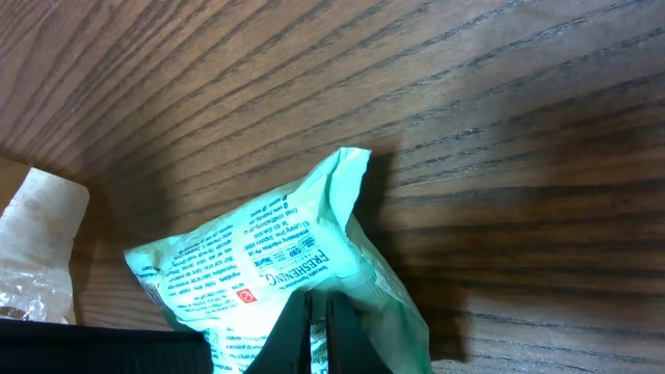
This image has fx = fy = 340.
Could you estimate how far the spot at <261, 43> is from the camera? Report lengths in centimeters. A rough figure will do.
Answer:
About 11 centimeters
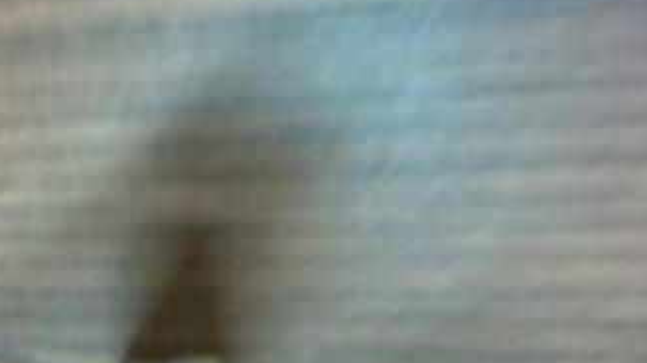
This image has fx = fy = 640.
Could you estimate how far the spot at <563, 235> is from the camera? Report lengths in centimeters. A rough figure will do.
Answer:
About 17 centimeters
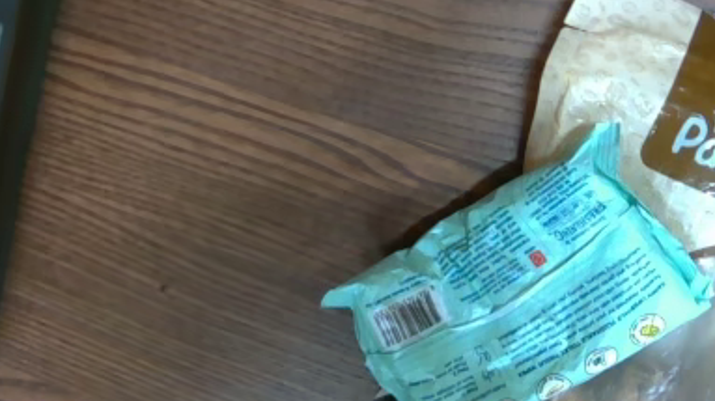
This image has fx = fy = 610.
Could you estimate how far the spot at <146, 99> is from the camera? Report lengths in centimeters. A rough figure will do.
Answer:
About 28 centimeters
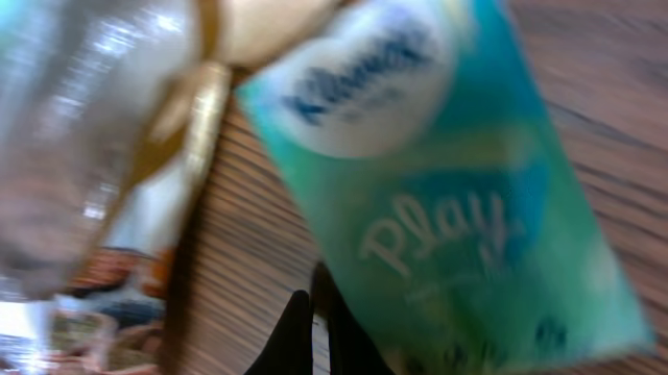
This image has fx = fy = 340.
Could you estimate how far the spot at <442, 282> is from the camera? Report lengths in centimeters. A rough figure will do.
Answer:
About 6 centimeters
